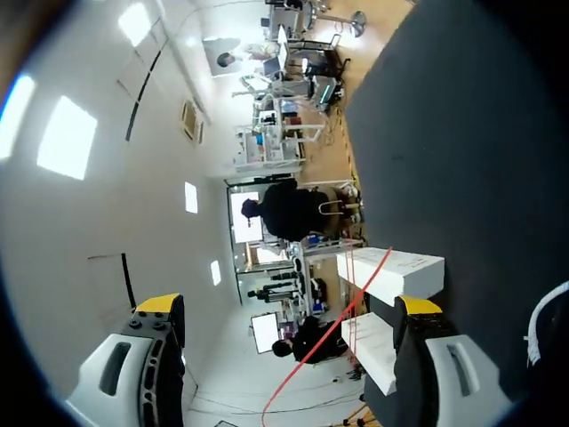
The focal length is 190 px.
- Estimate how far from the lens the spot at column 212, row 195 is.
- approx. 4.94 meters
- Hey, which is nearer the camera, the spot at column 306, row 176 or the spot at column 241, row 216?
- the spot at column 241, row 216
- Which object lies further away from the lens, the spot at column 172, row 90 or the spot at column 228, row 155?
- the spot at column 228, row 155
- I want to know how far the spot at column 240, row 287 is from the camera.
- approx. 5.82 meters
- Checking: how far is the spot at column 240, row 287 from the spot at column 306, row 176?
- approx. 4.13 meters
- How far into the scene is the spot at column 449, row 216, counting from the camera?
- approx. 0.23 meters
